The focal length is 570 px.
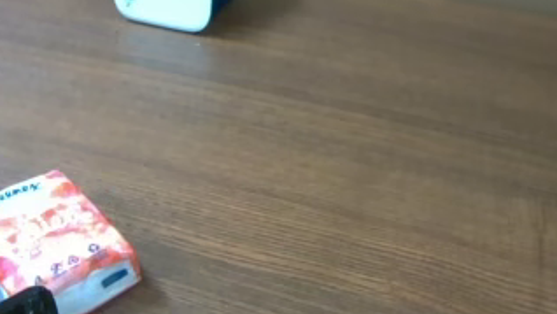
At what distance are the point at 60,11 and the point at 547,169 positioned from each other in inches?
16.39

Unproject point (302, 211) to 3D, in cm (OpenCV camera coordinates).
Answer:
(1.4, 3.0, 32.6)

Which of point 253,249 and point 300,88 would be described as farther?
point 300,88

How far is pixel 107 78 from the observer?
16.77 inches

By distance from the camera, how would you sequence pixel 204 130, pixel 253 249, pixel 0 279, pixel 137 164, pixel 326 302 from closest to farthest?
pixel 0 279 → pixel 326 302 → pixel 253 249 → pixel 137 164 → pixel 204 130

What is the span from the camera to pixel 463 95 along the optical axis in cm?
42.4

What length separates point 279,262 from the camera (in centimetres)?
29.8

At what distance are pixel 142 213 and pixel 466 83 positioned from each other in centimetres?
26.7

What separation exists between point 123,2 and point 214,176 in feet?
0.717

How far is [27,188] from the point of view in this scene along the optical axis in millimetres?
289

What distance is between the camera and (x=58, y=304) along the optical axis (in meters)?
0.253

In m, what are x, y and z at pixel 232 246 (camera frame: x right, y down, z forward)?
(-0.023, 0.046, 0.306)

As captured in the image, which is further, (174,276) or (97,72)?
(97,72)

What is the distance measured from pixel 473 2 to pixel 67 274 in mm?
471

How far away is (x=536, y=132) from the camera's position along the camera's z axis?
15.39 inches

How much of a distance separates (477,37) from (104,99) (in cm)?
32.3

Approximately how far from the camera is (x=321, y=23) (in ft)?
1.661

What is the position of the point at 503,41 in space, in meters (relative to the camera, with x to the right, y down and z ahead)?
(0.207, -0.106, 0.497)

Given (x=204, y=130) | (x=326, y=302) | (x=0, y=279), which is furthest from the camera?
(x=204, y=130)

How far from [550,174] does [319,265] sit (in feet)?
0.564

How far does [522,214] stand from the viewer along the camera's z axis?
0.327 metres

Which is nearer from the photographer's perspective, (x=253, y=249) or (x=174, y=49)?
(x=253, y=249)

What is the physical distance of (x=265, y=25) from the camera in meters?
0.499
